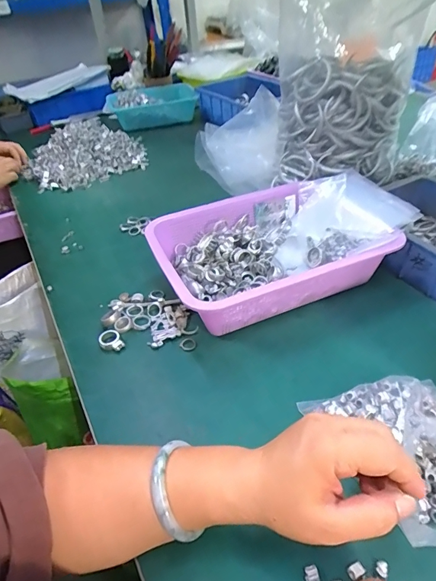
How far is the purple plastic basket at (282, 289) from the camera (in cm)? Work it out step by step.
Endpoints: (191, 309), (403, 232)
Real size ≈ 32.2 cm
Size in the image = √((403 − 191)² + (309 − 232)²) = 226 px
Focal length ≈ 380 px
Depth = focal length × real size ÷ size in the image = 380 × 32.2 ÷ 226 = 54.1 cm
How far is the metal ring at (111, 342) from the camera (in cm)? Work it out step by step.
Endpoints: (98, 343), (124, 343)
Real size ≈ 3.3 cm
Size in the image = 124 − 98 = 26 px
Depth = focal length × real size ÷ size in the image = 380 × 3.3 ÷ 26 = 48.2 cm
